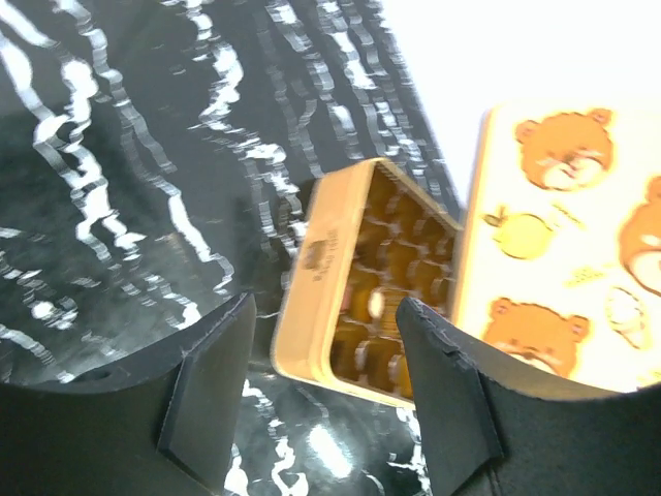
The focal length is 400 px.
[request] Side offset from my fingertips to the gold compartmented box seen at 377,247, in centimetres?
[reply] right: 3.9 cm
[request] What's the depth to the gold compartmented box seen at 377,247, in centimetres?
[reply] 33.4 cm
